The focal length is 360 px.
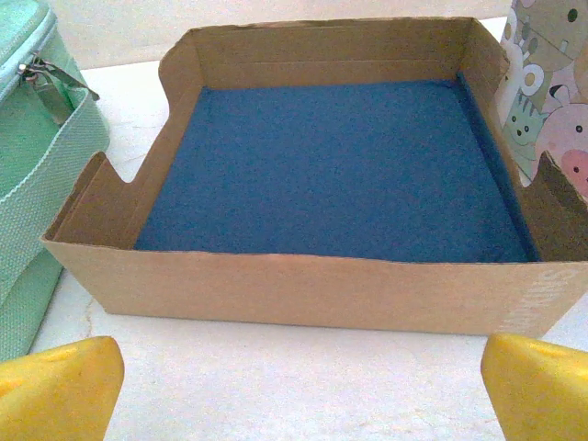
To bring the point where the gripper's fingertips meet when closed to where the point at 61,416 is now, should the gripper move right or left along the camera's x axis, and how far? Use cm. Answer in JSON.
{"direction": "left", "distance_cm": 4.9}

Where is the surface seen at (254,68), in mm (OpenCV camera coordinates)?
(-33, -123, 291)

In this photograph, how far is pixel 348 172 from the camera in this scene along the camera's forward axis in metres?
0.225

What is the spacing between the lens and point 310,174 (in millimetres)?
228

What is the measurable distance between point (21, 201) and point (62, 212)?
0.080ft

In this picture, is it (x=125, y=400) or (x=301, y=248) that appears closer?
(x=125, y=400)

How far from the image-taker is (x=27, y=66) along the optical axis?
0.181 meters

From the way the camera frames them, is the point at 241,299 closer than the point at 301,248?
Yes

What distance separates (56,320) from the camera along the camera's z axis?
0.584 ft

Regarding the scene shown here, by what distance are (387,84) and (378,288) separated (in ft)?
0.686

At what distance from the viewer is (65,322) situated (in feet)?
0.581

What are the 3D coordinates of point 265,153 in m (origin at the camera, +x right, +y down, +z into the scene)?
(-0.020, -0.045, 0.245)

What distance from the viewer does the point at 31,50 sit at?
189 mm

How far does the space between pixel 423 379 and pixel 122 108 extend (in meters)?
0.305

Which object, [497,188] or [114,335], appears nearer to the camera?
[114,335]

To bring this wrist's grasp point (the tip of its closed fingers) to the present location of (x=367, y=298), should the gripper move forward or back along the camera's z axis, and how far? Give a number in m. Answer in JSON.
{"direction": "forward", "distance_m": 0.041}

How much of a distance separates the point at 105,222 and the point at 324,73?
20.1 centimetres

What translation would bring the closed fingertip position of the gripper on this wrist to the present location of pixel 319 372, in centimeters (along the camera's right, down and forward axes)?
(0.9, 3.0, 5.9)

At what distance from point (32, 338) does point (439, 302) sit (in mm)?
182

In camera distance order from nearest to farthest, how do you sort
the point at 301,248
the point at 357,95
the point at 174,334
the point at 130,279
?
1. the point at 130,279
2. the point at 174,334
3. the point at 301,248
4. the point at 357,95

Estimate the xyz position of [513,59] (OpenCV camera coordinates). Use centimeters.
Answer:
(12.7, -9.3, 20.8)

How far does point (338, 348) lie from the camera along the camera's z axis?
0.522 feet

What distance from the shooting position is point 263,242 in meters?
0.196

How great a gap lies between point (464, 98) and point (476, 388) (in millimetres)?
201

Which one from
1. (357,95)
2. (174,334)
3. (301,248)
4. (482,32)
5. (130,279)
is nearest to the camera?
(130,279)

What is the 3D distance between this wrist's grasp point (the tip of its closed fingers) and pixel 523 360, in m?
0.051

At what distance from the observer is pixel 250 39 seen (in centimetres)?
27.3
